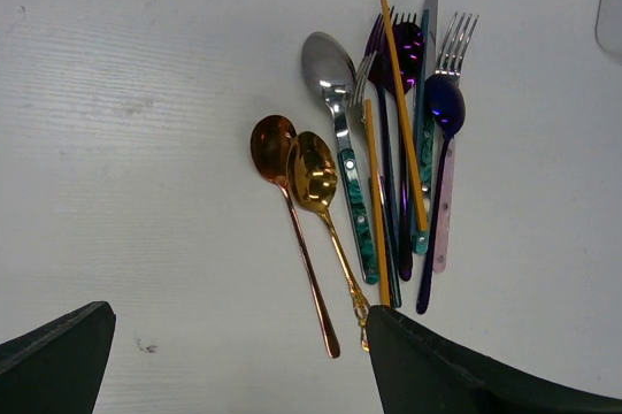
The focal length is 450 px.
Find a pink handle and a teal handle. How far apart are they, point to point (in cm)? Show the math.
Pink handle: pixel (446, 199), depth ≈ 38.7 cm
Teal handle: pixel (346, 156), depth ≈ 36.4 cm
Difference across the image ≈ 9.7 cm
Depth difference = 38.7 - 36.4 = 2.3 cm
Total distance = √(difference across the image² + depth difference²) = √(9.7² + 2.3²) = 10.0 cm
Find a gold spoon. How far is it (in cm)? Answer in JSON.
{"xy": [273, 136], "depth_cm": 33.2}
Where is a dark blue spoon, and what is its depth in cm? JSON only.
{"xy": [443, 98], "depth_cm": 36.7}
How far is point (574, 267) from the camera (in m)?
0.42
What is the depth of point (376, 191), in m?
0.37
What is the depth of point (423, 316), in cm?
39.9
